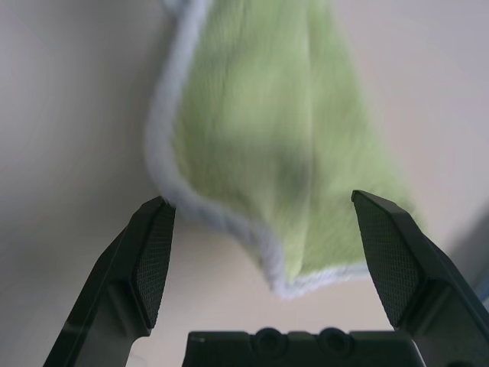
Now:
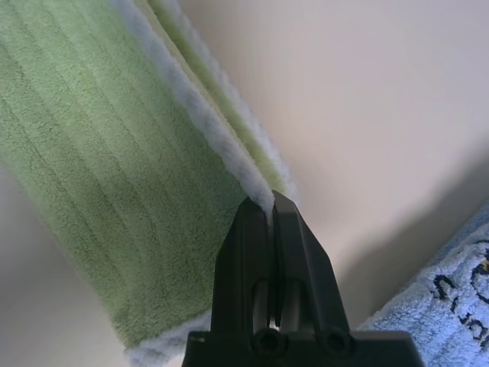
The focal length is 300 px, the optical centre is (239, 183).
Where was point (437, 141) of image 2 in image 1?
out of view
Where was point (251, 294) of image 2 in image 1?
on the gripper
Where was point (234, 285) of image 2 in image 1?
on the gripper
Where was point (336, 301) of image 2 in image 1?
on the gripper
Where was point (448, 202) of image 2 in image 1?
out of view
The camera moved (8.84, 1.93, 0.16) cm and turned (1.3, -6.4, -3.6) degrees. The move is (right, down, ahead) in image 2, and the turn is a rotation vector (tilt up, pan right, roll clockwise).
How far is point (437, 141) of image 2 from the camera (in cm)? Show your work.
Match in image 1: out of view, so can't triangulate
Depth by eye ≈ 18.6 cm
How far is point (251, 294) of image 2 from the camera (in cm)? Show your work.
Match in image 1: it moves with the camera, so can't triangulate
Depth by eye ≈ 7.8 cm
